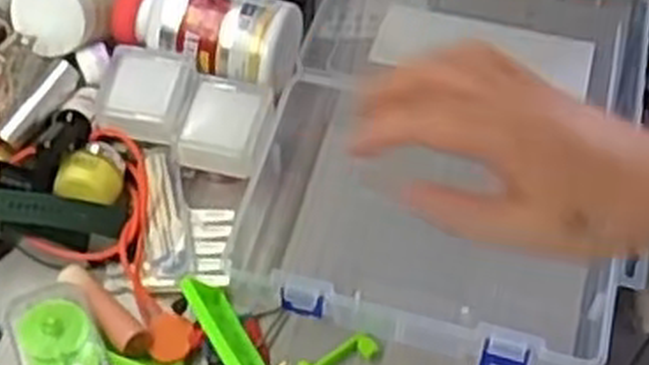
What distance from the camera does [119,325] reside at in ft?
1.936

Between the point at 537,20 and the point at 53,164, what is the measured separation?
1.181 ft

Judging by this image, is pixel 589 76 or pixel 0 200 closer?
pixel 0 200

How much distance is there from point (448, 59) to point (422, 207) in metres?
0.067

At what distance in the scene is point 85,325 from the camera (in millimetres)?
577

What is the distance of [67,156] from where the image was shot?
652mm

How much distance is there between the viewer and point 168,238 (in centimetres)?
64.0

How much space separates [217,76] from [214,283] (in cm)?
14.2

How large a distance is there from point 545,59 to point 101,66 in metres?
0.320

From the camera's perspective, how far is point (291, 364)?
60.3 centimetres

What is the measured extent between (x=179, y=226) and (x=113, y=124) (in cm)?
8.3

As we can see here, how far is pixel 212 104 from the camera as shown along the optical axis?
2.161 feet

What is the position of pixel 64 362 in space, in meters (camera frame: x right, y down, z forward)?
(-0.149, 0.103, 0.561)

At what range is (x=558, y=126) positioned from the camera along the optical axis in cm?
41.6

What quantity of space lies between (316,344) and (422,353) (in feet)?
0.211

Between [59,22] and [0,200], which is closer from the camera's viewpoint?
[0,200]

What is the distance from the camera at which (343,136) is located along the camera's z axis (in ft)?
2.319

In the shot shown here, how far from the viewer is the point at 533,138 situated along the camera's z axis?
16.29 inches

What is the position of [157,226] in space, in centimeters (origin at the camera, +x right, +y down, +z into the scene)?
(-10.9, 2.9, 64.5)

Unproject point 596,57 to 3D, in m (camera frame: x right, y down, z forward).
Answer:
(0.194, -0.090, 0.729)
